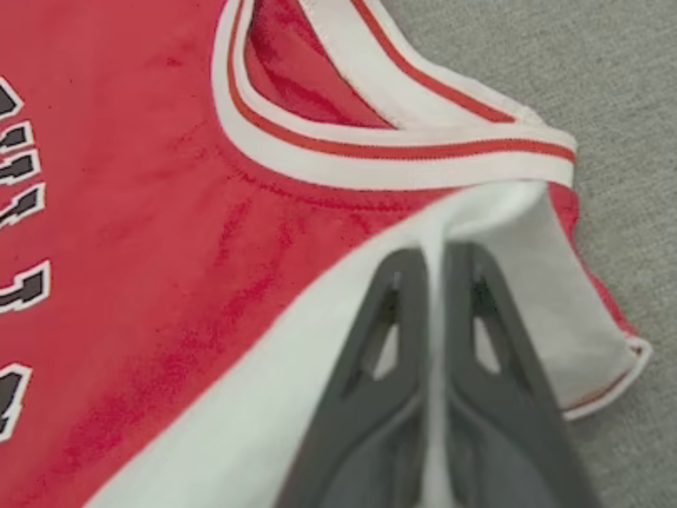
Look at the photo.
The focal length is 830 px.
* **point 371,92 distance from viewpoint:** 23 cm
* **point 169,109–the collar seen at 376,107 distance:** 7 cm
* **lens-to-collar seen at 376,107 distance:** 23 cm
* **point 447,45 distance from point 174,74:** 9 cm
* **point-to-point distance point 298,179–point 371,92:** 4 cm
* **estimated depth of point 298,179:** 22 cm
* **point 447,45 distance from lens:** 24 cm
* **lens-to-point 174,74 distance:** 27 cm
